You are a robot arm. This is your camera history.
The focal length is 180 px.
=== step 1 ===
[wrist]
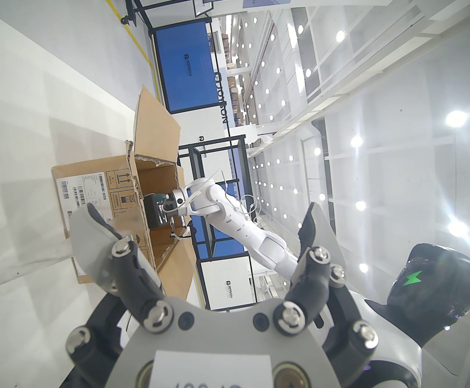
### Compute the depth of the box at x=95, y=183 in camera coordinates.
Approximately 31 centimeters.

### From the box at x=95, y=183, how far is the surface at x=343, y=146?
Approximately 551 centimeters.

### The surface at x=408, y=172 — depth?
Approximately 336 centimeters.

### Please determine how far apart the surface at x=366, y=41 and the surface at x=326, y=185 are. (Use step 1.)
Approximately 335 centimeters.

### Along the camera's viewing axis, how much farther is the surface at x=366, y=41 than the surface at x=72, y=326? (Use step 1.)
Approximately 291 centimeters.

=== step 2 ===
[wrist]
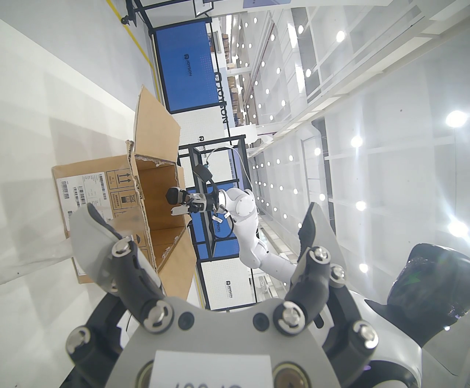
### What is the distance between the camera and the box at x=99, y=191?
Approximately 31 centimeters.

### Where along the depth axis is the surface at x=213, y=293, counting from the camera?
Approximately 334 centimeters.

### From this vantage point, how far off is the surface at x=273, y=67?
Approximately 521 centimeters.

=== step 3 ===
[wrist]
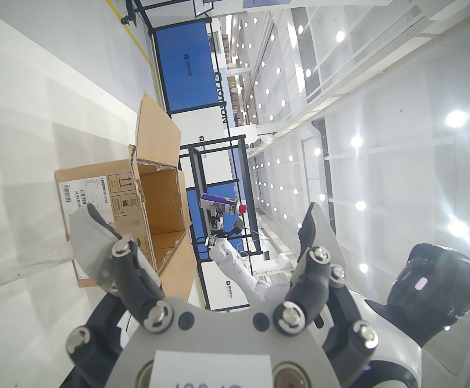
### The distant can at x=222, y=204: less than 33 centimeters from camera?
No.

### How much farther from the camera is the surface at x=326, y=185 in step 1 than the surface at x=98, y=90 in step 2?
459 centimeters.

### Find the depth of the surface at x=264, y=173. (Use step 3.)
Approximately 683 centimeters.

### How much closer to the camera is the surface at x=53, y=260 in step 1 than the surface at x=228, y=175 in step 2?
298 centimeters.

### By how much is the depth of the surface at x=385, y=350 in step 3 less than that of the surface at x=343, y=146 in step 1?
415 centimeters.

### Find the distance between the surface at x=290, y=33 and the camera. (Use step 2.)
Approximately 413 centimeters.

